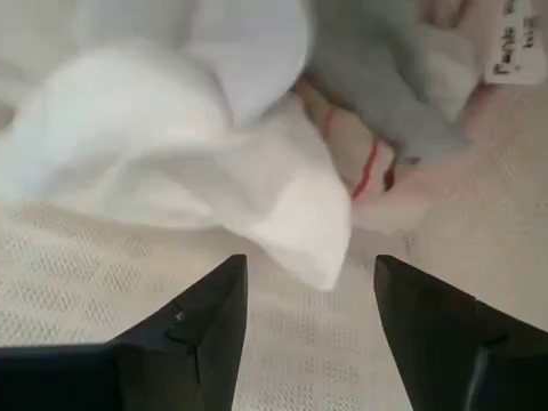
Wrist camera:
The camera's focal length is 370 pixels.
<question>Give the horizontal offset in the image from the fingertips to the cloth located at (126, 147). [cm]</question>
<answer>Laterally, the cloth located at (126, 147) lies away from the gripper tips by 6.1 centimetres left.</answer>
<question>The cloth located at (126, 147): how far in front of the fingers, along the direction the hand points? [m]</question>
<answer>In the gripper's forward direction, the gap from the tips to the cloth located at (126, 147) measures 0.021 metres.</answer>
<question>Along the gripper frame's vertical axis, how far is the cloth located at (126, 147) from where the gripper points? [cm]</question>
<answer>The TCP, moving up or down in the tool frame to center on the cloth located at (126, 147), needs to go 3.2 centimetres up.</answer>
